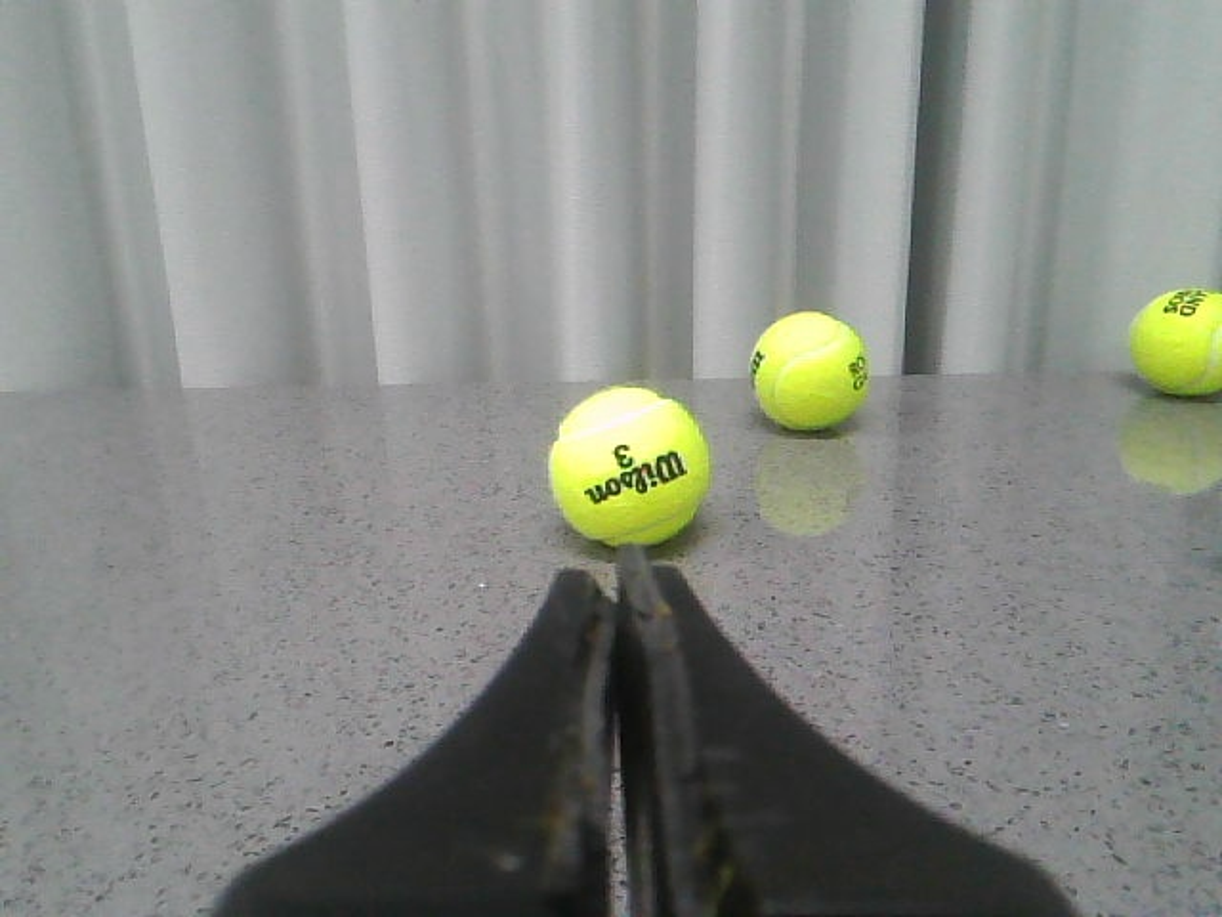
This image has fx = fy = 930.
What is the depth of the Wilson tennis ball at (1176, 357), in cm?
56.9
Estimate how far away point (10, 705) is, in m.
0.31
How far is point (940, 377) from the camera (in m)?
0.66
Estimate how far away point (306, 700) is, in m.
0.30
